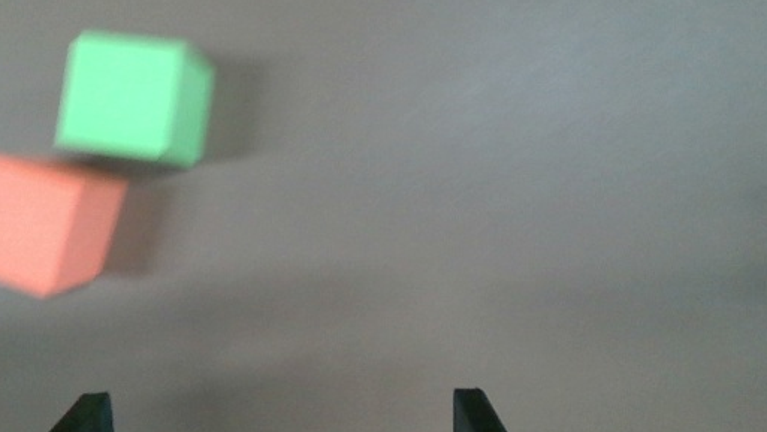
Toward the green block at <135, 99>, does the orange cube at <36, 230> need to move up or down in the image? up
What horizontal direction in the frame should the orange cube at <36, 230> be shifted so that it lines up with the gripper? right
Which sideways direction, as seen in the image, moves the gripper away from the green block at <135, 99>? right
